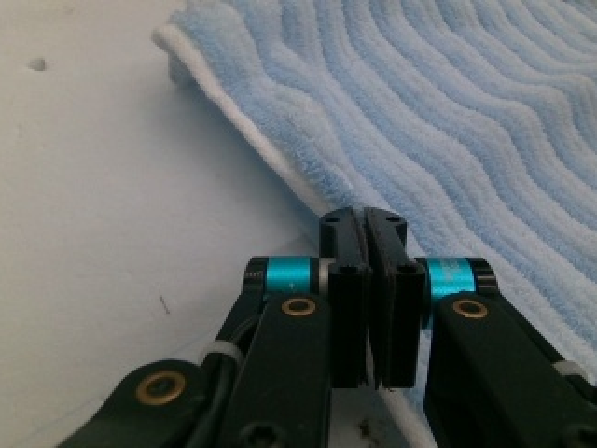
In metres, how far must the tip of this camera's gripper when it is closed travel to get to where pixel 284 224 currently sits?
0.022

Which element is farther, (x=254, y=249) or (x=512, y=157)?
(x=512, y=157)

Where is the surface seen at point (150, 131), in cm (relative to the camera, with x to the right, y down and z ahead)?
(-4.9, -3.1, 13.7)

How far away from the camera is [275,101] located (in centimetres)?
13.1

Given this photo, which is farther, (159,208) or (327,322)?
(159,208)

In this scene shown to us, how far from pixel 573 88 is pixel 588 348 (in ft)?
0.400

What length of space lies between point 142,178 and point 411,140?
0.301 feet

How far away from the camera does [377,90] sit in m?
0.158

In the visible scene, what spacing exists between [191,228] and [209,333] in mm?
32

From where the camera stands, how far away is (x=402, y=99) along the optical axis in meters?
0.156

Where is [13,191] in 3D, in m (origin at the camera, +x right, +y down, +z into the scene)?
(-0.081, -0.009, 0.119)

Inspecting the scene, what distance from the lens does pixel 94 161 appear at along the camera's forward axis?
0.128 metres

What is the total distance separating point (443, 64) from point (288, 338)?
0.153m

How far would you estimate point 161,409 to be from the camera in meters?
0.052

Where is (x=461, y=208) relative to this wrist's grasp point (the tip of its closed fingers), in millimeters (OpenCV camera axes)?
(34, -12, 7)

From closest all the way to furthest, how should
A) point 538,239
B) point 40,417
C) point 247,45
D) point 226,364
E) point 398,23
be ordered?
point 226,364 < point 40,417 < point 538,239 < point 247,45 < point 398,23

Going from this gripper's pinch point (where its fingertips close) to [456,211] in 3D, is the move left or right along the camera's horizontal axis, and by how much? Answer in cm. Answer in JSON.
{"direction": "right", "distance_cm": 3.2}

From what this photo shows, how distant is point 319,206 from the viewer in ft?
0.352

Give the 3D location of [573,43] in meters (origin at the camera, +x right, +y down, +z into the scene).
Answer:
(0.137, -0.089, 0.193)

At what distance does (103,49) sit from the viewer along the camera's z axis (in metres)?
0.156

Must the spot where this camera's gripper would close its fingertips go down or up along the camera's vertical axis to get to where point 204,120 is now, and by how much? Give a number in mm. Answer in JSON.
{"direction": "up", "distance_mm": 44}

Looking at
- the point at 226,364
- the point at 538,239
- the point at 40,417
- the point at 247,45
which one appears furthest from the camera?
the point at 247,45

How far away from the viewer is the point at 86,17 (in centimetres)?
16.5

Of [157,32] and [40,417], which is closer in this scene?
[40,417]

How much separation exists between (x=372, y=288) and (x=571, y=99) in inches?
5.69

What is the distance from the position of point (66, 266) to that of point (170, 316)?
0.103 feet

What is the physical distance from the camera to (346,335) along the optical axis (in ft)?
0.251
